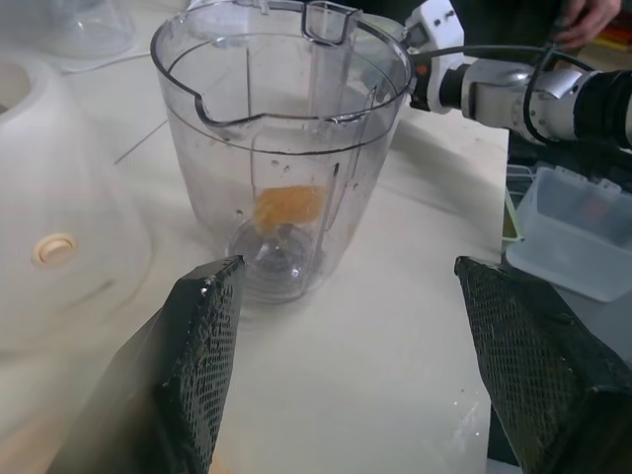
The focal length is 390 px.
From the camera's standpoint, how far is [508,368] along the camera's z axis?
0.07 meters

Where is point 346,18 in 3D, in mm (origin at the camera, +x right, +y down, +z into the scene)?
(20, -129, 226)

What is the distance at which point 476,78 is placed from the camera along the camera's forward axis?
37.8 cm

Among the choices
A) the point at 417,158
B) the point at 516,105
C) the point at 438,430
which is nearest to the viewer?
the point at 438,430

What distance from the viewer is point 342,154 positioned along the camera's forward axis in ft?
0.57

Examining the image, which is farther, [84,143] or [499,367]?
[84,143]

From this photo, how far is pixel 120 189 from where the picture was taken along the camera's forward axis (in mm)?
261

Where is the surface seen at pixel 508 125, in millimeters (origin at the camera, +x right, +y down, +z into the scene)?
(190, -107, 371)

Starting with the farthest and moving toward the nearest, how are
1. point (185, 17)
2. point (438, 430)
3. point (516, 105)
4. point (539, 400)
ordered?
point (516, 105) > point (438, 430) > point (185, 17) > point (539, 400)

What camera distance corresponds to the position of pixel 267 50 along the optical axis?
0.798 ft

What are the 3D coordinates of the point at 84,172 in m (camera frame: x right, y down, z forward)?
(-0.133, -0.038, 0.226)

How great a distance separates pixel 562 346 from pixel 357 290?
0.25 m

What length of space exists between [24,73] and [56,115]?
44 mm

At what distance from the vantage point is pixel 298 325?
0.936ft

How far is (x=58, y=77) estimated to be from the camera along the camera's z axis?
0.725 feet

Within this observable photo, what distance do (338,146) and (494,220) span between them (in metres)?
0.28

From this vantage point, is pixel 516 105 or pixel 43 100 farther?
pixel 516 105

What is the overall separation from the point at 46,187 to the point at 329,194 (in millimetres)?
152

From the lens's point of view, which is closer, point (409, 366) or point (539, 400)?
point (539, 400)

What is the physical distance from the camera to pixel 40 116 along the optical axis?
19.9 centimetres

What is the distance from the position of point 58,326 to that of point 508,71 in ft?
1.41

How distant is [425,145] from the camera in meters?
0.46

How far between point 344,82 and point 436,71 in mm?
202
